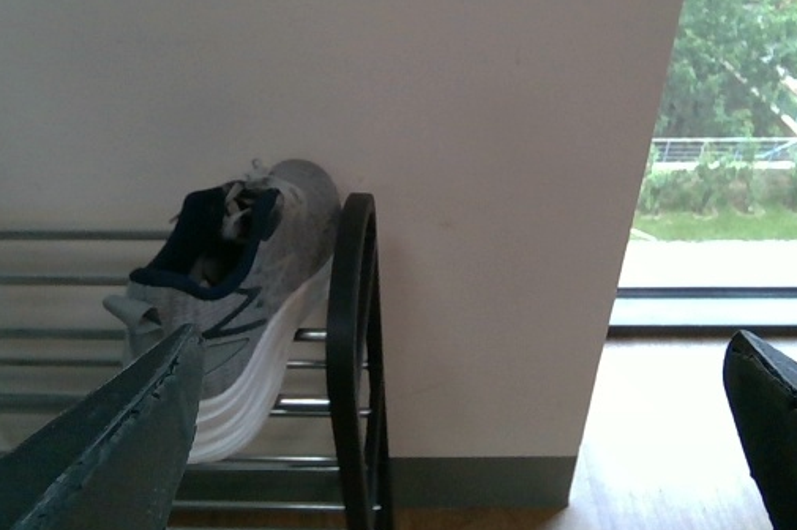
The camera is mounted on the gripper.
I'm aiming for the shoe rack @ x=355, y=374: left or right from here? Left
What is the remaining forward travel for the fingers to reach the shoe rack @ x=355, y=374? 222 millimetres
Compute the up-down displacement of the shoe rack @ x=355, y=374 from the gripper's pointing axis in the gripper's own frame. Down by 229 millimetres
